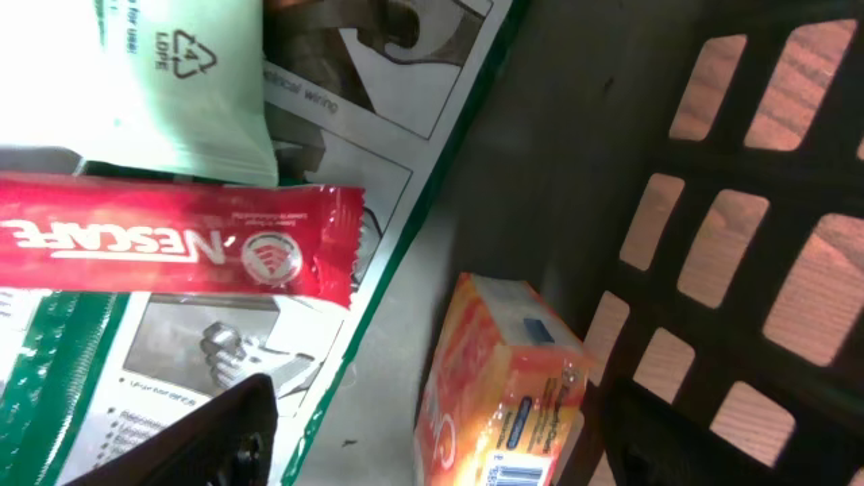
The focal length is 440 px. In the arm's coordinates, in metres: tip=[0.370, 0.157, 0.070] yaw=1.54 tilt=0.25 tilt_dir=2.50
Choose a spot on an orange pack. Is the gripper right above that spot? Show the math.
Orange pack: pixel (508, 377)
Going straight down, the gripper lands at: (409, 303)
Error right in the picture ≈ 0.020 m
Error up in the picture ≈ 0.000 m
Picture right, in the arm's axes = (cos(yaw), sin(yaw)) = (cos(1.54), sin(1.54)) = (0.031, 1.000)
Picture up, in the arm's axes = (-sin(yaw), cos(yaw)) = (-1.000, 0.031)
Move = error right × picture right + error up × picture up = 0.020 × (0.031, 1.000) + 0.000 × (-1.000, 0.031) = (0.001, 0.020) m
Target = tip + move = (0.370, 0.157) + (0.001, 0.020) = (0.371, 0.177) m
Distance to move = √(0.001² + 0.020²) = 0.02002 m
Lined up (within 0.02 m)? 0.02002 ≥ 0.02, so no
